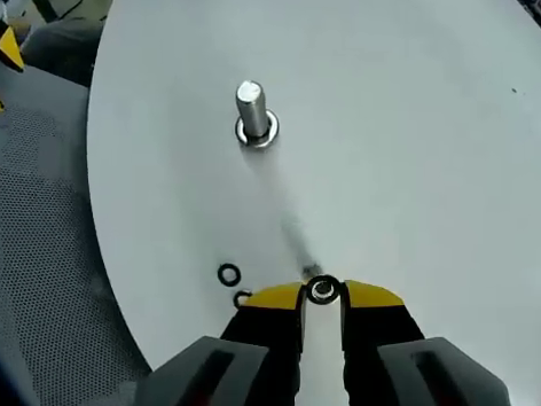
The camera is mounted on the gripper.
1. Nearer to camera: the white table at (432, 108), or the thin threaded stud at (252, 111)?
thin threaded stud
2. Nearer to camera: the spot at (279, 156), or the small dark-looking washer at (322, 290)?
small dark-looking washer at (322, 290)
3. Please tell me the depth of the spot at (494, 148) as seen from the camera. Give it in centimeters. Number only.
19.2
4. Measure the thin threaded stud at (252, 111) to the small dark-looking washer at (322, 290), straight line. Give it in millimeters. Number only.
119
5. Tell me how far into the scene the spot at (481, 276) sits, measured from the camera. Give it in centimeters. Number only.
17.3
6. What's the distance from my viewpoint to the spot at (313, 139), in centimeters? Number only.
20.5
